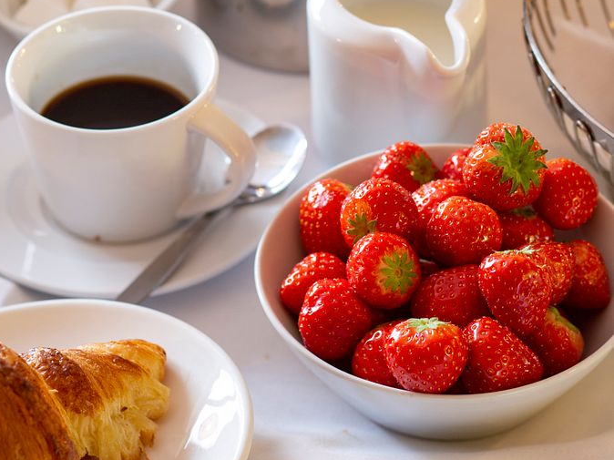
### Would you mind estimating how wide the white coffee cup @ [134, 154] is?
The white coffee cup @ [134, 154] has a width of 3.5 in.

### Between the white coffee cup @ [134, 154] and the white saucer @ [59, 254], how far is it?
The real-world distance between the white saucer @ [59, 254] and the white coffee cup @ [134, 154] is approximately 2.4 in.

